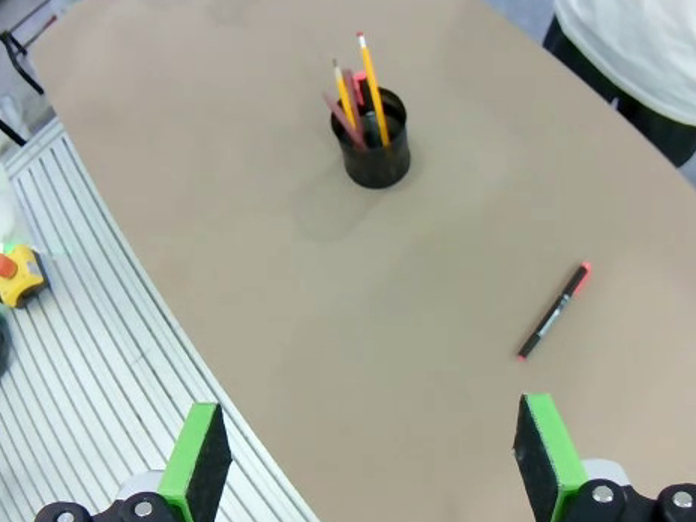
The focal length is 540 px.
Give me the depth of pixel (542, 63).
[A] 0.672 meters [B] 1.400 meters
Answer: A
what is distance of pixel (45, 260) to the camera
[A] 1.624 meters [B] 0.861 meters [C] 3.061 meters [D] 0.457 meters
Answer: B
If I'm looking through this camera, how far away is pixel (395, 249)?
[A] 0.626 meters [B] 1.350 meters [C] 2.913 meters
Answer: A
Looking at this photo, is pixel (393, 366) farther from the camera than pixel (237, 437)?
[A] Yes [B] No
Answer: B
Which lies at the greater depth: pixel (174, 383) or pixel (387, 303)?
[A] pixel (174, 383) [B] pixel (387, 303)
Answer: A
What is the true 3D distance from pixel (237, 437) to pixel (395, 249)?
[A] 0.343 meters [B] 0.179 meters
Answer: A
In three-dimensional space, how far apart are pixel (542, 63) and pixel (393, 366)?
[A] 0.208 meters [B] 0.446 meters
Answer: B
